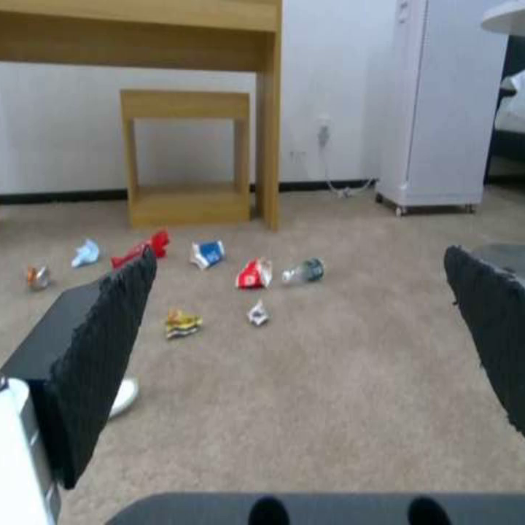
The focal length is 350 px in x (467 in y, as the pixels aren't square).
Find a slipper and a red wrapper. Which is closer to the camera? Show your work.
Slipper: pixel (130, 394), depth ~ 75.1 cm
Red wrapper: pixel (257, 275), depth ~ 120.7 cm
Compare the depths: 75.1 < 120.7
Closer to the camera: slipper
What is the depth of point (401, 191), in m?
1.935
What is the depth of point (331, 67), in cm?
221.2
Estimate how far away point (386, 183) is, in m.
2.061
